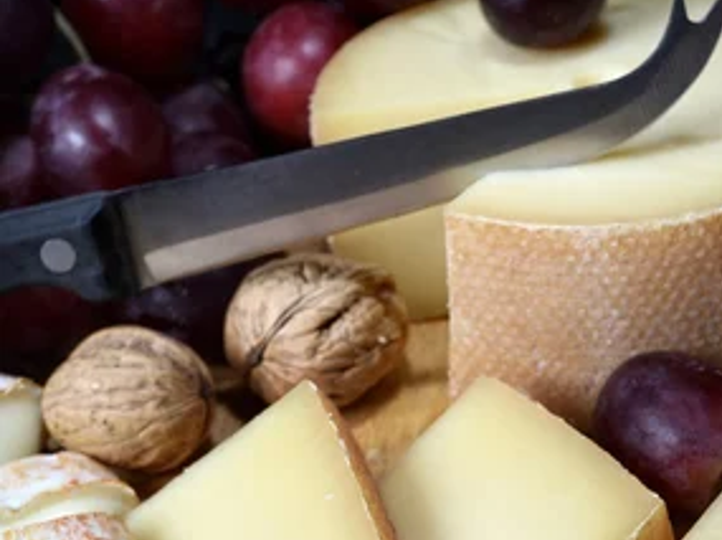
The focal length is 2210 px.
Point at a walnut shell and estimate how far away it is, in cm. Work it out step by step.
Location: (315, 325)
Edge pixels: (226, 330), (406, 323)
Apparent size = √((406 − 226)² + (330 − 323)²) = 180 px
Physical size ≈ 3.8 cm
Depth = focal length × physical size / apparent size = 2210 × 3.8 / 180 = 46.7 cm
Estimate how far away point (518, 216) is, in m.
0.441
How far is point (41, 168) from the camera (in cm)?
48.0
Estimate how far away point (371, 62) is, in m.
0.499
